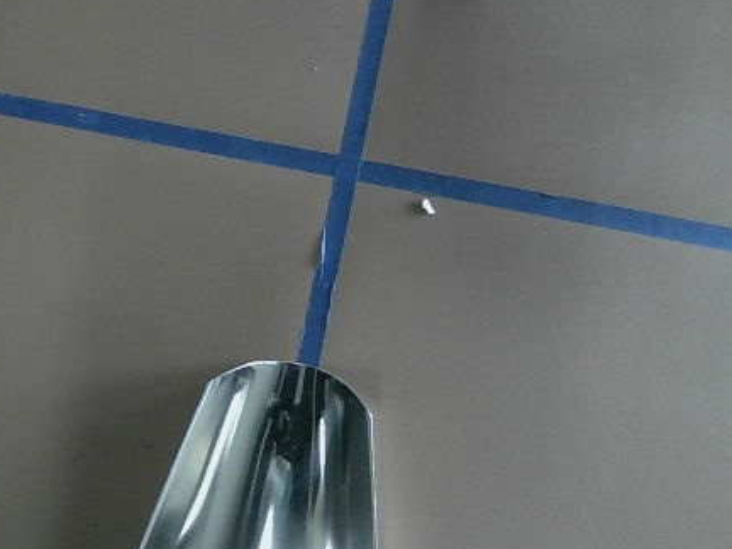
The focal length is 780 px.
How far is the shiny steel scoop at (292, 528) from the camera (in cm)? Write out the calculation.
Real span ≈ 9.1 cm
Opposite edges: (148, 528), (373, 528)
Span in the image = 373 − 148 = 225 px
Depth = focal length × real span / span in the image = 780 × 9.1 / 225 = 31.5 cm
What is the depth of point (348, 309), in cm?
34.6
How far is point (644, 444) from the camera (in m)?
0.34
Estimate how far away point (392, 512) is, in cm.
34.1
